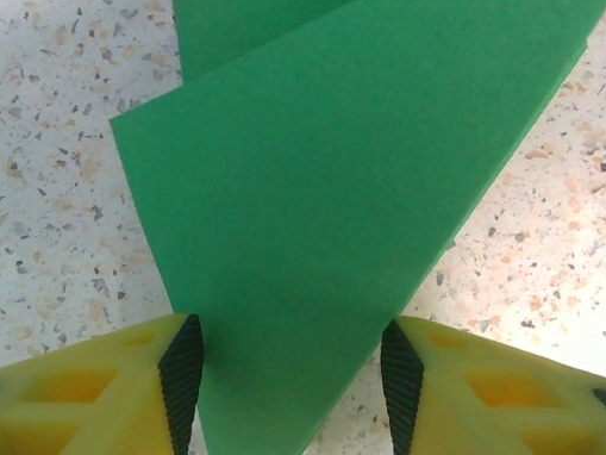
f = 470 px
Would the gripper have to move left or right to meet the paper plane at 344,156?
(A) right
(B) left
(A) right
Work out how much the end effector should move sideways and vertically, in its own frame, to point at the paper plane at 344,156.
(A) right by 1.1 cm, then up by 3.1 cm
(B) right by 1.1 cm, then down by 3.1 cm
(A) right by 1.1 cm, then up by 3.1 cm
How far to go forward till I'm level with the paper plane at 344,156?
2.0 cm.
